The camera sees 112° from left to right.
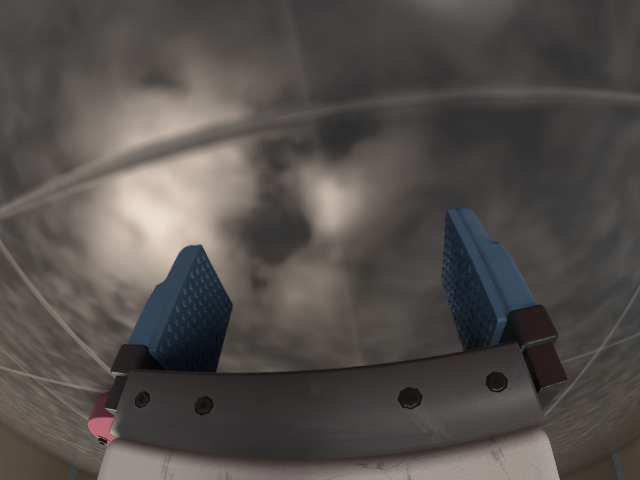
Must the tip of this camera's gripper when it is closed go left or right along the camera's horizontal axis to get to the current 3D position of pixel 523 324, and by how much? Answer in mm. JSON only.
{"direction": "right", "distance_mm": 47}

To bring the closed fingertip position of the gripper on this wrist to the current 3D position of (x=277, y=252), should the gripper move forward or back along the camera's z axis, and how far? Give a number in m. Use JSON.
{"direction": "forward", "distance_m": 0.064}

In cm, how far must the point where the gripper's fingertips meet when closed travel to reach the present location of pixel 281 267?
7.7

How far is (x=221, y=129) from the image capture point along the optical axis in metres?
0.15

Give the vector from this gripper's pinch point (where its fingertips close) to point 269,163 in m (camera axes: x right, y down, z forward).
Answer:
(-0.028, -0.048, 0.028)

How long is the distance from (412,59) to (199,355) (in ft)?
0.49

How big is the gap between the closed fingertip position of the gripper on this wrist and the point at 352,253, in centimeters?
6.5

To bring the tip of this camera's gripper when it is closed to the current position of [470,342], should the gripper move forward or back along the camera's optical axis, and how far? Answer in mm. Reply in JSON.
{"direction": "back", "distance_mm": 35}

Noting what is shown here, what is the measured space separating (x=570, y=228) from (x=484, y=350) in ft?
0.60

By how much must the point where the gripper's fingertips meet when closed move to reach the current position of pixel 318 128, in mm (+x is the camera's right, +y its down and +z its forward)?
(-3, -62, 16)

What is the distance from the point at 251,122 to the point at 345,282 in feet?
0.38

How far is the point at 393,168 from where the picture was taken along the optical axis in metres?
0.16

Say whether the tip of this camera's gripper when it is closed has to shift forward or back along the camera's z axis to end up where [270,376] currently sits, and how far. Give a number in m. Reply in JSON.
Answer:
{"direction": "back", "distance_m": 0.065}

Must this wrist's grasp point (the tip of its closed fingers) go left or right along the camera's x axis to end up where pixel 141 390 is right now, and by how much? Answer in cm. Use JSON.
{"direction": "left", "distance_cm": 4.7}

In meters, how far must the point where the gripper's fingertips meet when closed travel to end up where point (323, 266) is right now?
0.07

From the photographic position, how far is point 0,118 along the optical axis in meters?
0.13

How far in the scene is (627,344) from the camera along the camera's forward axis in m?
0.28

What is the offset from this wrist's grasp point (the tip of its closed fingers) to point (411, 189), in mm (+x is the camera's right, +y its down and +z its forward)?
(45, -36, 35)

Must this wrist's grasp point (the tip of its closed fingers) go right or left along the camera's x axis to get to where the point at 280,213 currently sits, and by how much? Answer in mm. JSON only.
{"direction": "left", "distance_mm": 24}

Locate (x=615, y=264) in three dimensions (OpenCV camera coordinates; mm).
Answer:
(250, 21, 196)
